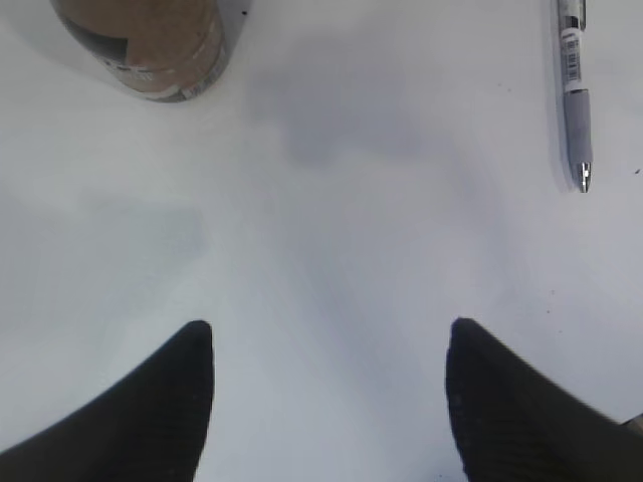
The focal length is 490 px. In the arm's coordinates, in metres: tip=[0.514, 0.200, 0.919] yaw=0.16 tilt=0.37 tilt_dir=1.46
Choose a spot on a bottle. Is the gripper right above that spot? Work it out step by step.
Bottle: pixel (162, 47)
Spot straight below the gripper: (298, 281)
Error right in the picture ≈ -0.056 m
Error up in the picture ≈ 0.096 m
Picture right, in the arm's axes = (cos(yaw), sin(yaw)) = (cos(0.16), sin(0.16)) = (0.987, 0.159)
Picture up, in the arm's axes = (-sin(yaw), cos(yaw)) = (-0.159, 0.987)
Move = error right × picture right + error up × picture up = -0.056 × (0.987, 0.159) + 0.096 × (-0.159, 0.987) = (-0.071, 0.086) m
New position = tip + move = (0.514, 0.200) + (-0.071, 0.086) = (0.443, 0.286) m
Distance to move = √((-0.071)² + 0.086²) = 0.112 m
Lined up (within 0.02 m)? 0.112 ≥ 0.02, so no
